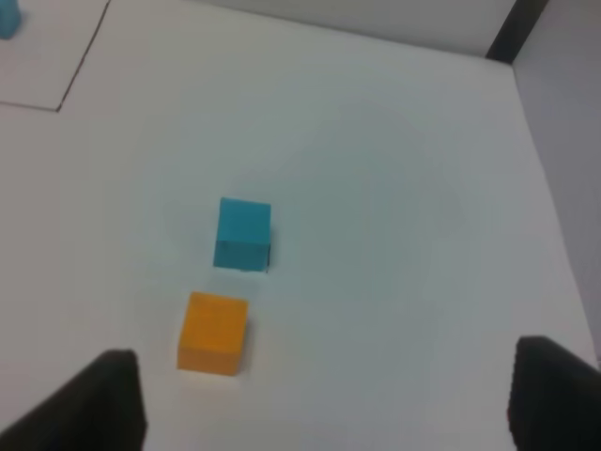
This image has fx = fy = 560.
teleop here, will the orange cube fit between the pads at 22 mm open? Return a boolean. false
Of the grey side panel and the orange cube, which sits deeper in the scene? grey side panel
